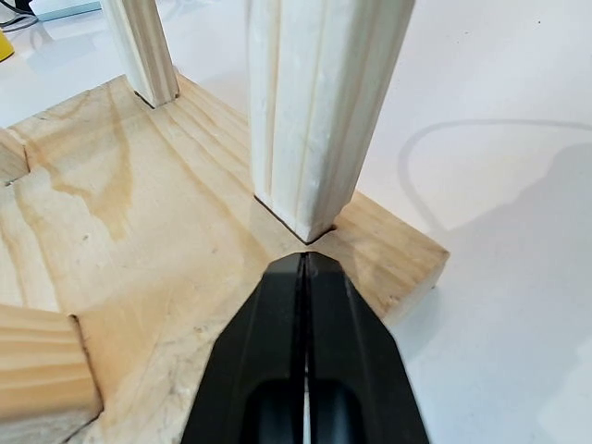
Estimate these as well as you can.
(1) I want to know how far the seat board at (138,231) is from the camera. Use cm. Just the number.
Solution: 12.1
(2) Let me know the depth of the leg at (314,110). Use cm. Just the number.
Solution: 7.6
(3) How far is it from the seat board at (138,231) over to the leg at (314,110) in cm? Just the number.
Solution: 9.2
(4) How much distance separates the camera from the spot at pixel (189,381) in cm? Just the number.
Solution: 8.5
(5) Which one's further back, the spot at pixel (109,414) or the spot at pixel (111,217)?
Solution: spot at pixel (111,217)
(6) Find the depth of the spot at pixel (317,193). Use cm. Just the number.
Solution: 9.4
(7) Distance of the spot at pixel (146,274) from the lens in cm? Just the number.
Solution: 10.9
